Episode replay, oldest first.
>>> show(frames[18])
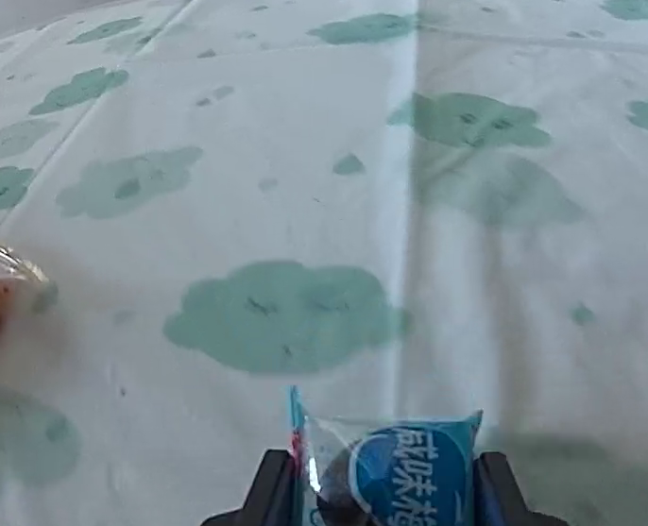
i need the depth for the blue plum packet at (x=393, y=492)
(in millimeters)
Depth: 99 mm.
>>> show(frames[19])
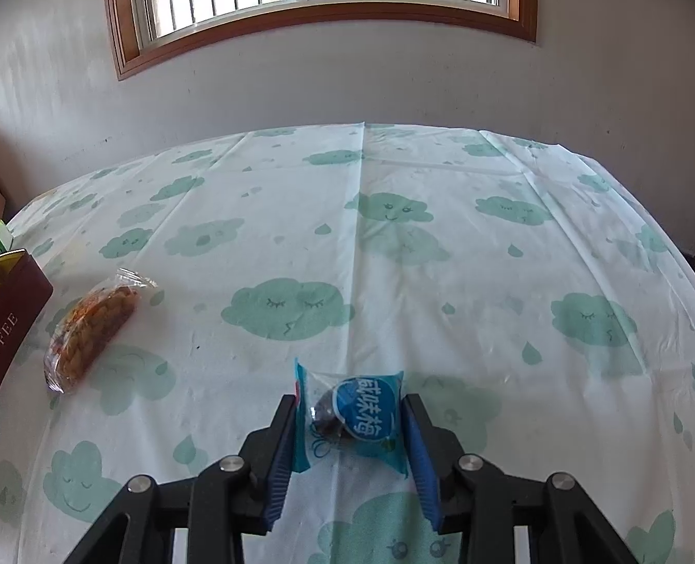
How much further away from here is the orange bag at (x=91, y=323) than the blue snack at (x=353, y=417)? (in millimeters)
The orange bag at (x=91, y=323) sits 48 mm further back.
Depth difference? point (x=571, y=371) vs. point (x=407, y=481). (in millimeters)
27 mm behind.
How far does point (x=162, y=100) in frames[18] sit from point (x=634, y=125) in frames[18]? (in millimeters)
Somewhere around 231 mm.
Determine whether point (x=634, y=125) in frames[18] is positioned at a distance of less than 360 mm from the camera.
yep
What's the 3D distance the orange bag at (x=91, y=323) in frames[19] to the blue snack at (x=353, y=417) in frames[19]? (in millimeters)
Roughly 168 mm in a straight line.
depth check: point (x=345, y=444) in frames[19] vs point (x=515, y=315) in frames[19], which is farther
Farther: point (x=515, y=315) in frames[19]
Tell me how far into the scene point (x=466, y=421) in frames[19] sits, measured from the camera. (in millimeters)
Roughly 117 mm from the viewpoint.
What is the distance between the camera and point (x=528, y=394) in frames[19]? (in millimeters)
Its depth is about 123 mm.
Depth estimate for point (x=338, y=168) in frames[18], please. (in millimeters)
Close to 219 mm.
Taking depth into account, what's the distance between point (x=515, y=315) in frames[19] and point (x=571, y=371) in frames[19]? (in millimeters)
Approximately 45 mm.
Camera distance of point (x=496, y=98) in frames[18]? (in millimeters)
Roughly 244 mm.
